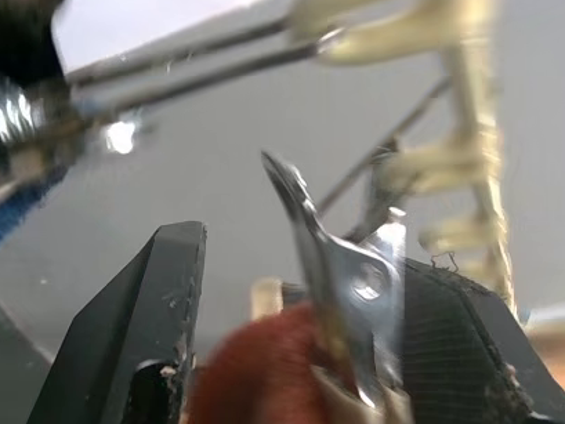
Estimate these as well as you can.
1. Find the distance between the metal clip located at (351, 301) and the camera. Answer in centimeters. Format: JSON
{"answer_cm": 8.2}
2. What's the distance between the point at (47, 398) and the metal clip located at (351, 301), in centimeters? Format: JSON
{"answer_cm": 4.4}
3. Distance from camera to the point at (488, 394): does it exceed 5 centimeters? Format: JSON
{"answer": true}
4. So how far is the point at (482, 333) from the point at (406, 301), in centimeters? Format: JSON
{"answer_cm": 1.4}
